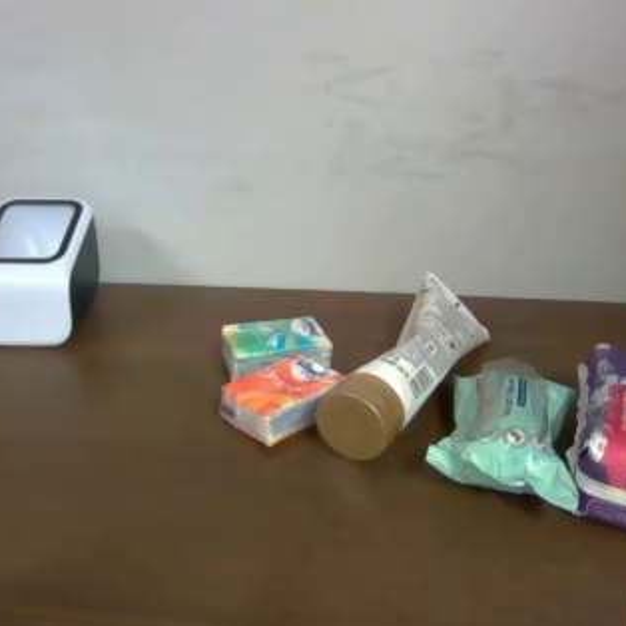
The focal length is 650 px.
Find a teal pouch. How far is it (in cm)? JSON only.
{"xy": [493, 455], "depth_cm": 35.0}
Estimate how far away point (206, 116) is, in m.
0.572
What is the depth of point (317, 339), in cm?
48.6
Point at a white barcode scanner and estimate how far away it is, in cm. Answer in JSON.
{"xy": [28, 272], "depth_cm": 50.0}
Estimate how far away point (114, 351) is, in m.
0.515
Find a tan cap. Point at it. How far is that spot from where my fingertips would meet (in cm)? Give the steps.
Where the fingertips would meet: at (293, 593), depth ≈ 9.5 cm
Tan cap: at (361, 407), depth ≈ 38.7 cm
Forward = object depth - fingertip depth = 38.7 - 9.5 = 29.2 cm
Right of the fingertips ≈ 4.0 cm
Down from the fingertips ≈ -0.4 cm
Total distance = sqrt(forward^2 + right^2 + down^2) = sqrt(29.2^2 + 4.0^2 + (-0.4)^2) = 29.5 cm
